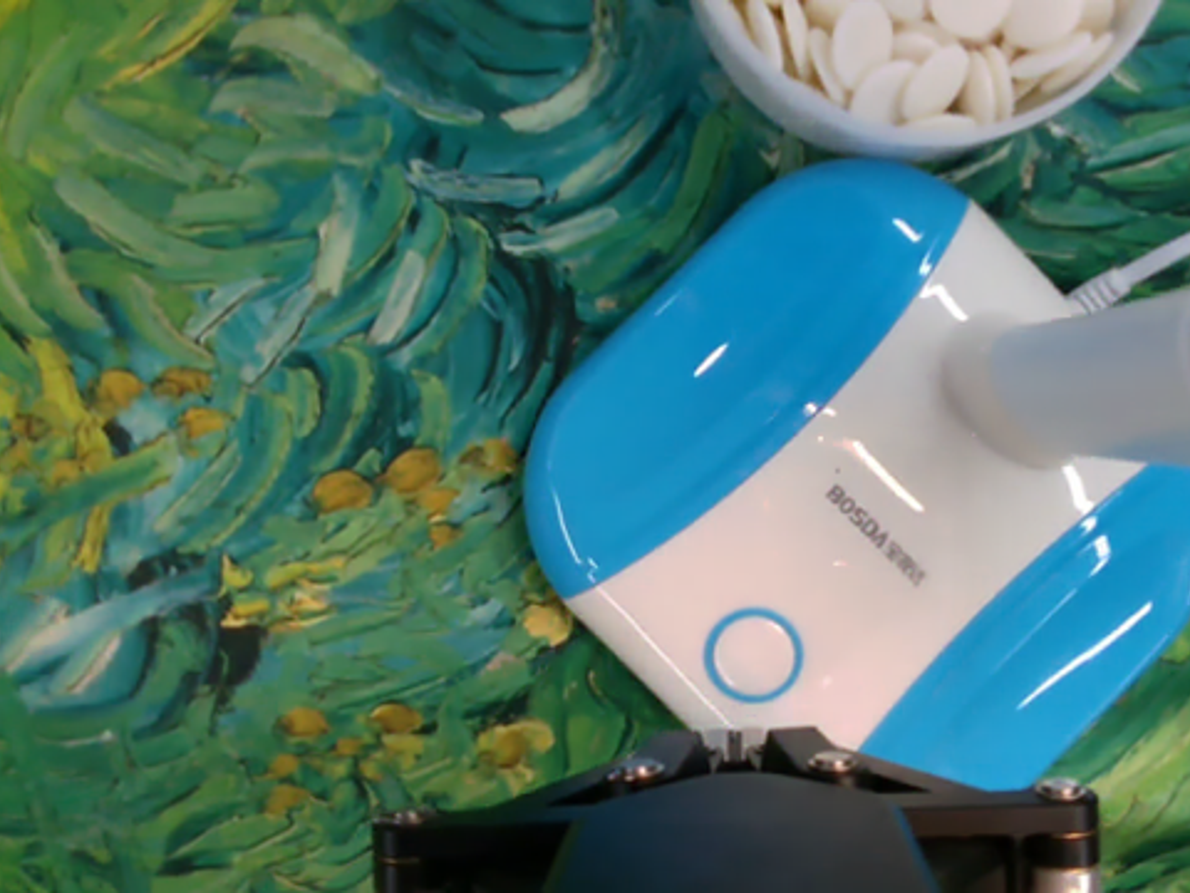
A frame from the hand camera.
Looking at the gripper camera image, is the button narrower than 1 cm?
(A) No
(B) Yes
A
For the white bowl at pixel column 797, row 107 to reach the button, which vertical direction in the image does it need to move?
(A) up
(B) down
B
which way would the white bowl at pixel column 797, row 107 have to go, left or right, to be in the middle of the frame horizontally?
(A) left
(B) right
A
